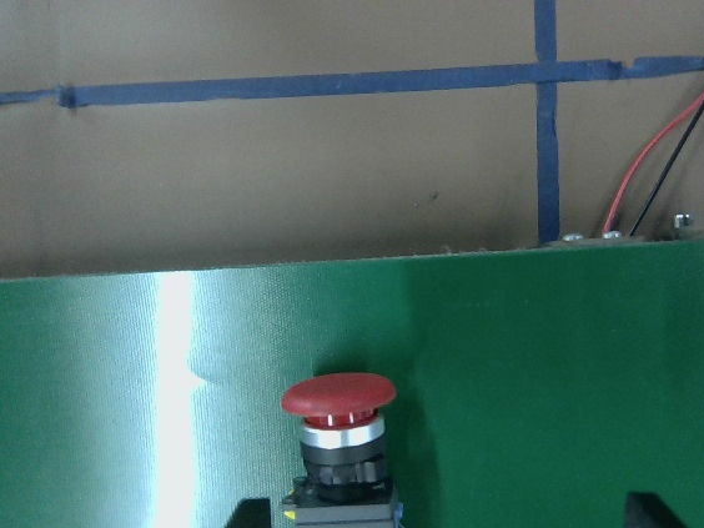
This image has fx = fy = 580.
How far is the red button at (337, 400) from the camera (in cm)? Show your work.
True span ≈ 3.9 cm
Edges: (282, 400), (392, 400)
Span in the image = 392 - 282 = 110 px
Distance from the camera = focal length · true span / span in the image = 580 · 3.9 / 110 = 20.6 cm
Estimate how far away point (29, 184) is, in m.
0.29
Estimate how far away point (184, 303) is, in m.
0.22
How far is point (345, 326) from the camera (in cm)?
21.8
